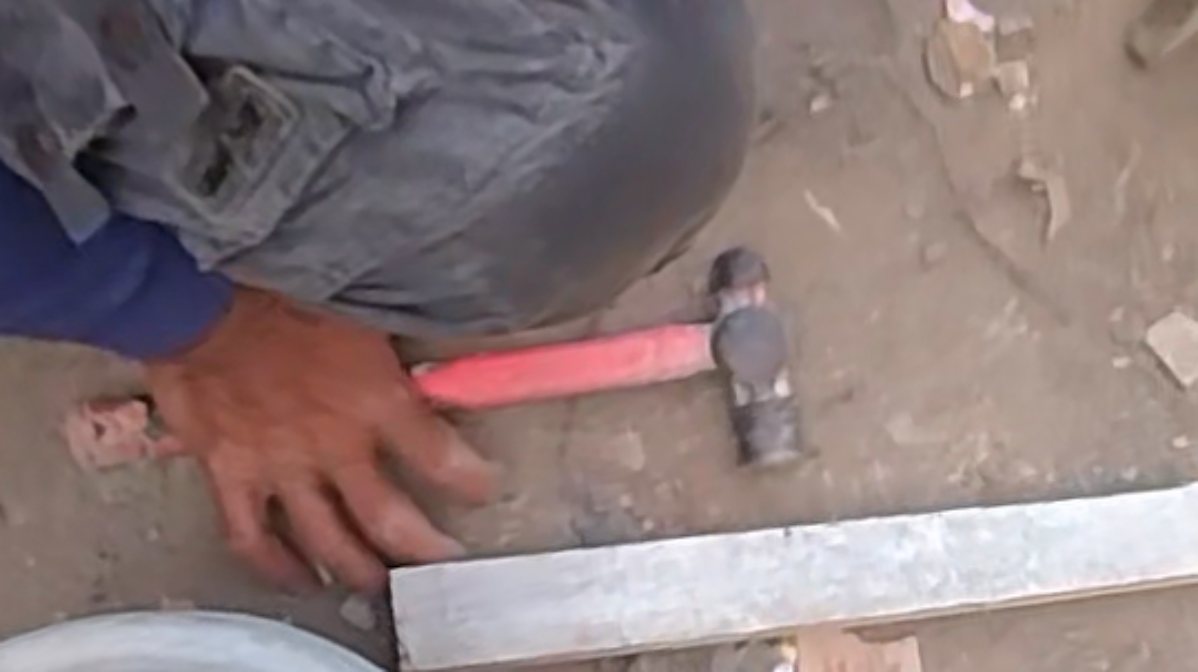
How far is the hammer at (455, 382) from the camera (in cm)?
60.2
